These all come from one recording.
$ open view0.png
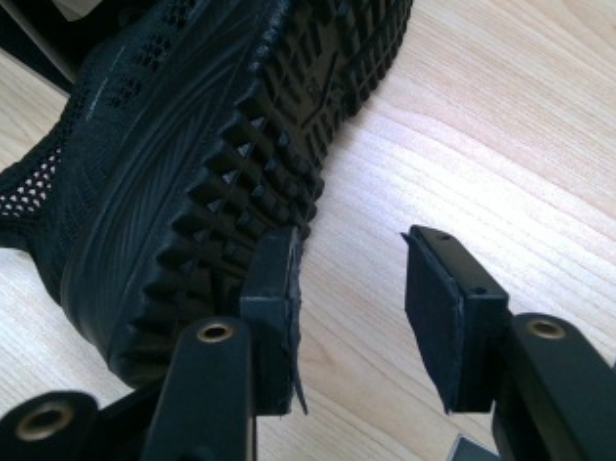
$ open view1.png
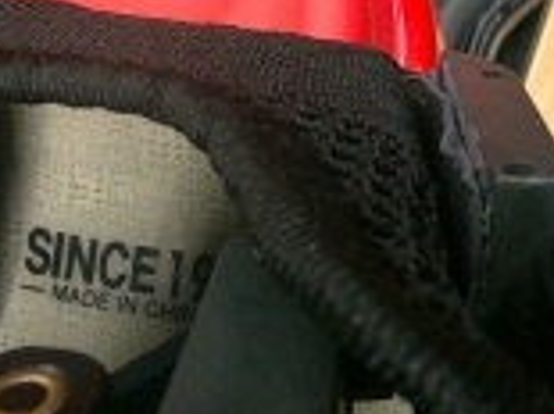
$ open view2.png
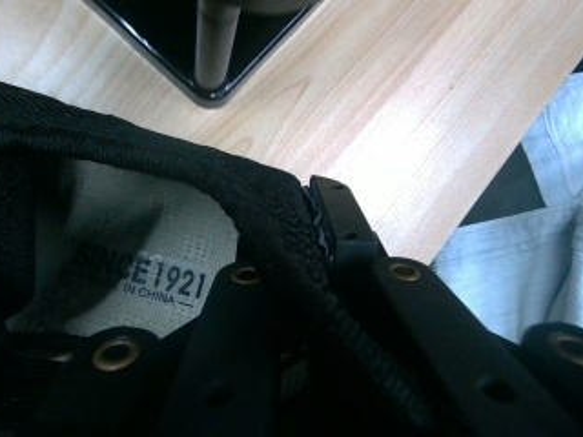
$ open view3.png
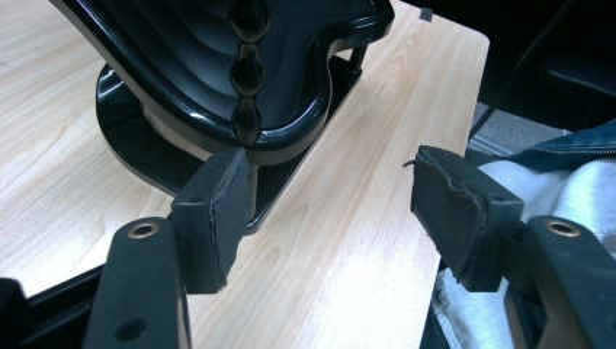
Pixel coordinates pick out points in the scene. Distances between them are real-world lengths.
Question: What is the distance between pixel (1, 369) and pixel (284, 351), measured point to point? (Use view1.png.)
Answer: About 24 mm.

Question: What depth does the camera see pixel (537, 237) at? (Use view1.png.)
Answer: It's 85 mm away.

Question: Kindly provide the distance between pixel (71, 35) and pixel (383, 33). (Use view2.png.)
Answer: Close to 175 mm.

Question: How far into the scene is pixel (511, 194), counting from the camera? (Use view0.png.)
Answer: The camera is 203 mm from pixel (511, 194).

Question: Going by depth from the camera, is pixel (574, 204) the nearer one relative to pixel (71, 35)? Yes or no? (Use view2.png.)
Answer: no

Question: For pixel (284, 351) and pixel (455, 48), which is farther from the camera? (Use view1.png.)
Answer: Pixel (455, 48), by depth.

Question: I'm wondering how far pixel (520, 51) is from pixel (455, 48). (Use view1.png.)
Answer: I'd say 108 mm.

